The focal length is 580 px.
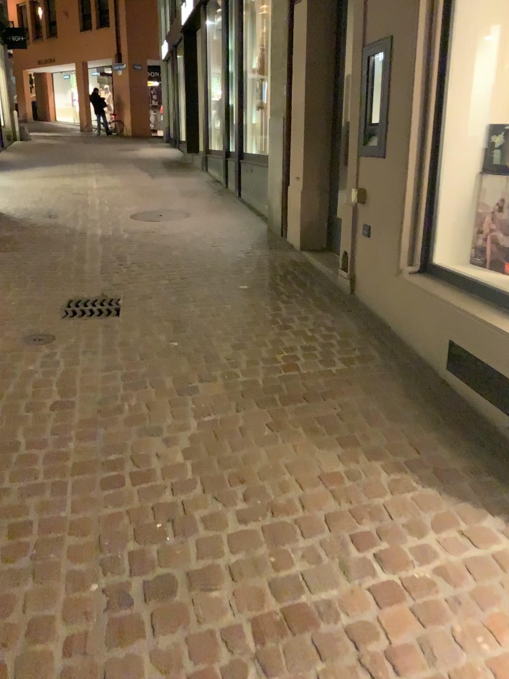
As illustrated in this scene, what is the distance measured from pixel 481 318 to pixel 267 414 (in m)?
1.04

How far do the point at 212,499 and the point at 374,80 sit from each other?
2748mm

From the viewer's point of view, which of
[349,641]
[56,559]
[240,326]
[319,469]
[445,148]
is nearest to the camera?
[349,641]

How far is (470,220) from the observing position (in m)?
3.26

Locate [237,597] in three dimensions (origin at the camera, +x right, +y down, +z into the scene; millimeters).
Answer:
(-48, 730, 1650)

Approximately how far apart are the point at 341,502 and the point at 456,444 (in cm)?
61

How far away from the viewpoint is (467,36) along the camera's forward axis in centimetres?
299

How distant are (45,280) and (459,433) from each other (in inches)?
132

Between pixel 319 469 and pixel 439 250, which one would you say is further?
pixel 439 250

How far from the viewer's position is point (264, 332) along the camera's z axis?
11.4 feet

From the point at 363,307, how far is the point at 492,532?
2.13m

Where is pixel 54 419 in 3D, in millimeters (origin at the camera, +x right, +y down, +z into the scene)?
(-874, 351, 2535)

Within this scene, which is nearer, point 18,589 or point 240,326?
point 18,589

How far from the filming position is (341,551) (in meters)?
1.80

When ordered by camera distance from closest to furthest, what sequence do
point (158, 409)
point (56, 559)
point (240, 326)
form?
point (56, 559) → point (158, 409) → point (240, 326)

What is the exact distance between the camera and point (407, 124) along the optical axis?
3144 mm

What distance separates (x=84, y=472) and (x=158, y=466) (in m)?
0.28

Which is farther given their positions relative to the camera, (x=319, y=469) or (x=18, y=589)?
(x=319, y=469)

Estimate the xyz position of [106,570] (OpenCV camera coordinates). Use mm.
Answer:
(-445, 693, 1752)

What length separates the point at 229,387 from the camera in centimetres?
283

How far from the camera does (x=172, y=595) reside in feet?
5.47

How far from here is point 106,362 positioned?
122 inches

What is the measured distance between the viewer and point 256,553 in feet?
5.90
